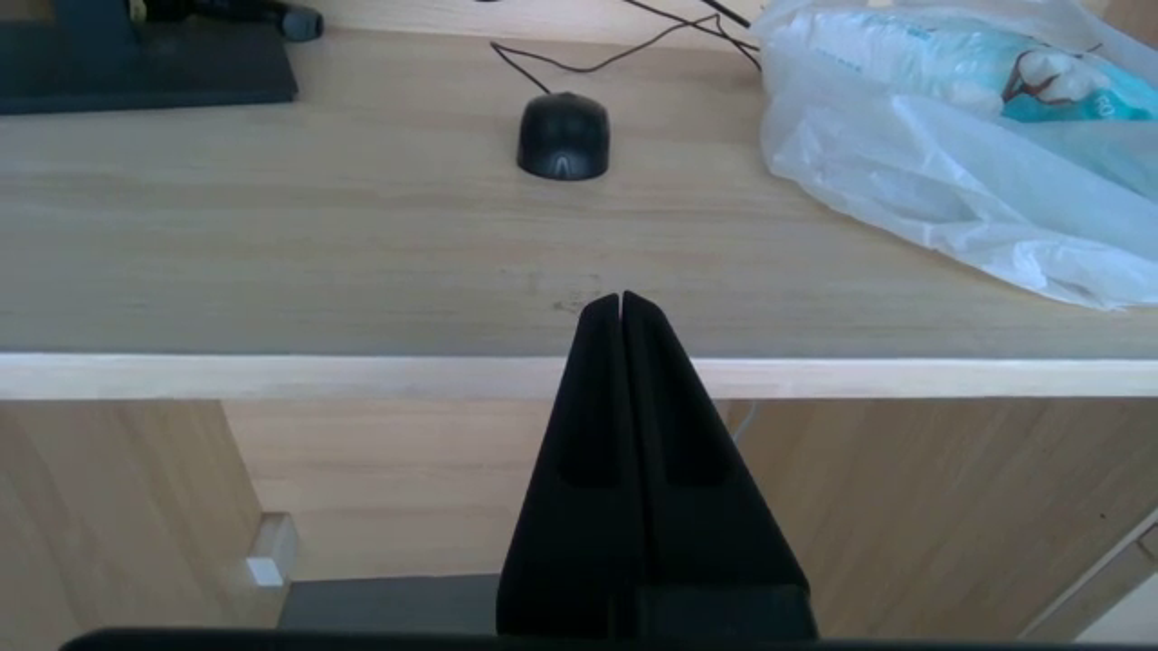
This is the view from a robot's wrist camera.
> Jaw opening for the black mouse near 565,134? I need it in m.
0.051 m
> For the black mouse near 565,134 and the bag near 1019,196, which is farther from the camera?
the black mouse
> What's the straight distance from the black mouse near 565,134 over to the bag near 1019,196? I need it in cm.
22.6 cm
